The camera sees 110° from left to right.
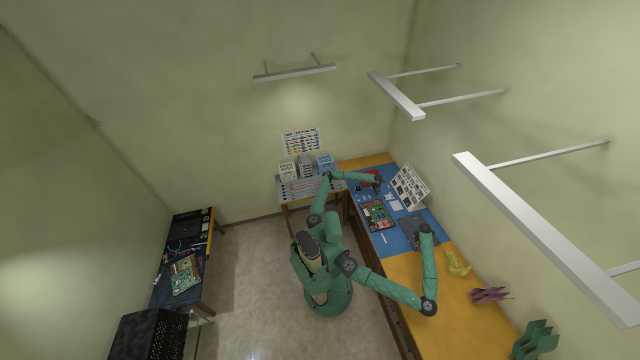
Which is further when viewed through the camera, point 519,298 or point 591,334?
point 519,298

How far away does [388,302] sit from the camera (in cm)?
230.7

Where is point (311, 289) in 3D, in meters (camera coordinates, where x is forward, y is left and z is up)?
(1.720, 0.065, -0.835)

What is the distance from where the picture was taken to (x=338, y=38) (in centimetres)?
185.8

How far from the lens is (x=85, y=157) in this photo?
174.9 cm

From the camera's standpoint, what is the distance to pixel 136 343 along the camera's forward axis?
1.566 m

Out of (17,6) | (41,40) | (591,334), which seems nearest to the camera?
(591,334)

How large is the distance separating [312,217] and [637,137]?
67.87 inches

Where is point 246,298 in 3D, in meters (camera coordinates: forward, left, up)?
(2.534, 0.826, -1.331)

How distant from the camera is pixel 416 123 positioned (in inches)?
84.35

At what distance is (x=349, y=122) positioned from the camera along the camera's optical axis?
96.68 inches

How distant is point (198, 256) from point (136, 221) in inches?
25.77

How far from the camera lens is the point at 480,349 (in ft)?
4.794

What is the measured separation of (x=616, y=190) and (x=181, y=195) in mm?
3285

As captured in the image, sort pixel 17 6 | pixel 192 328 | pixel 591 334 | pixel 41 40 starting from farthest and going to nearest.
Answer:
1. pixel 192 328
2. pixel 41 40
3. pixel 17 6
4. pixel 591 334

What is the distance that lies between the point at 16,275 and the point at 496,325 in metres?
2.878

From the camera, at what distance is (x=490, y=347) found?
1.465m

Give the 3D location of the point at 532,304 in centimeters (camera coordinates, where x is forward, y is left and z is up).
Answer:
(136.6, -128.6, -75.4)

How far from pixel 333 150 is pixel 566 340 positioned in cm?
223.2

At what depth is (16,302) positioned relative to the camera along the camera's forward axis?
1.171 metres

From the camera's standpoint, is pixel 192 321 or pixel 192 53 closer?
pixel 192 53

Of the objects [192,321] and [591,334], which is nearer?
[591,334]

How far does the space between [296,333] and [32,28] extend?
3.072 meters
